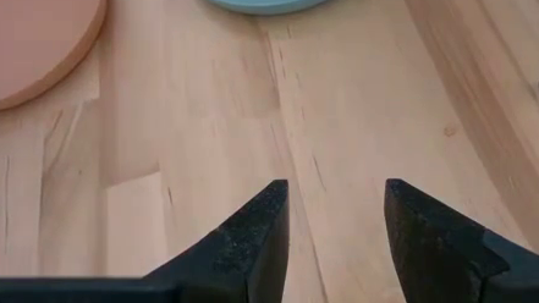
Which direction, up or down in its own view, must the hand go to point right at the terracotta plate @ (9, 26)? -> up
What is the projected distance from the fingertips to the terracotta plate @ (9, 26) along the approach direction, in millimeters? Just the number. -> 273
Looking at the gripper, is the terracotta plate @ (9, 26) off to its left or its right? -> left
